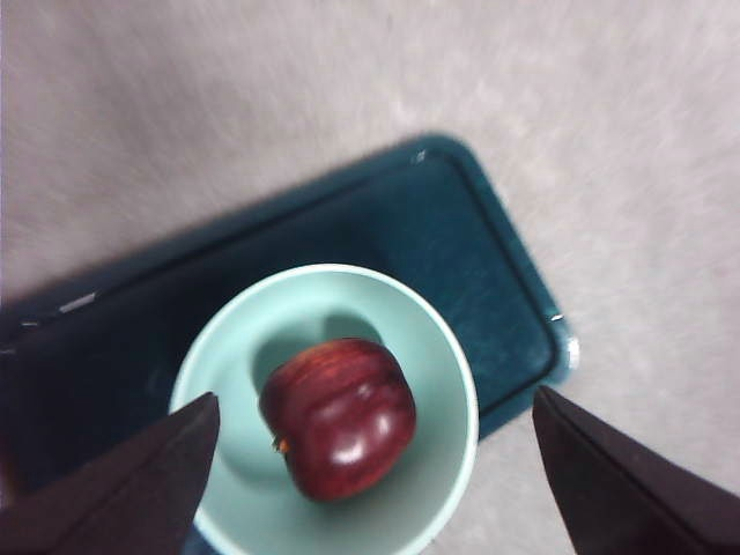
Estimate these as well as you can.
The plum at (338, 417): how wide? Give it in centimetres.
I'd put it at 6.0 cm.
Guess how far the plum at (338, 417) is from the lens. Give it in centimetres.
About 21.0 cm from the camera.
